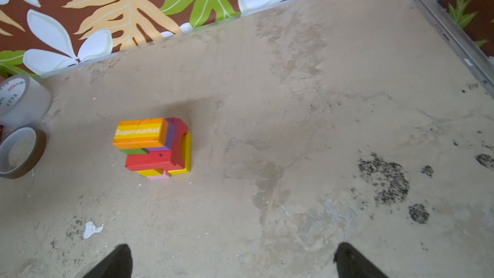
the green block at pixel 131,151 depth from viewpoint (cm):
25.5
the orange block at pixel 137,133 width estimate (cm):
3.0
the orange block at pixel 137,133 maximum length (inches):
2.4
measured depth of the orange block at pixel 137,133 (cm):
23.5
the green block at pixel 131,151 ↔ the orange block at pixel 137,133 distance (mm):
32
